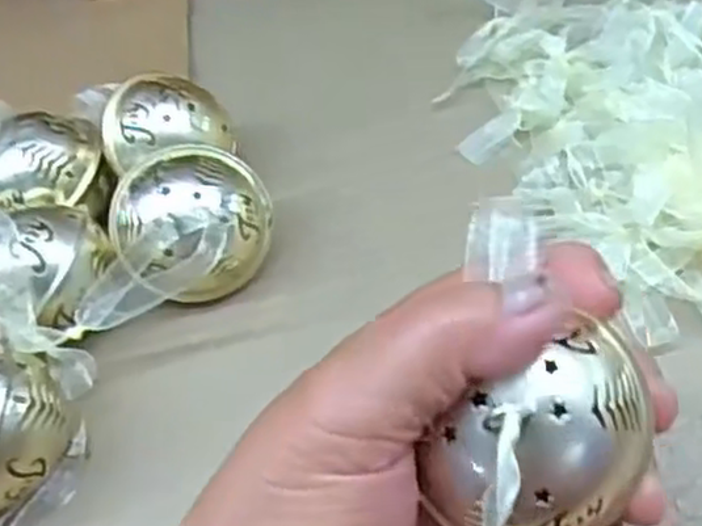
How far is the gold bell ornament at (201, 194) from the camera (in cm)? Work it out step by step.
Edge pixels: (108, 221), (273, 221)
True size ≈ 6.6 cm
Size in pixels = 273 - 108 = 165 px
Focal length ≈ 890 px
Distance from the camera = focal length * true size / size in pixels = 890 * 6.6 / 165 = 35.6 cm
